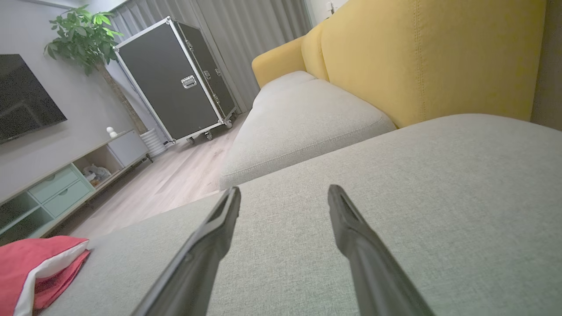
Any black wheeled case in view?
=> yes
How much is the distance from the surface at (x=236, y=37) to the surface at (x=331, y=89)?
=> 2.84 m
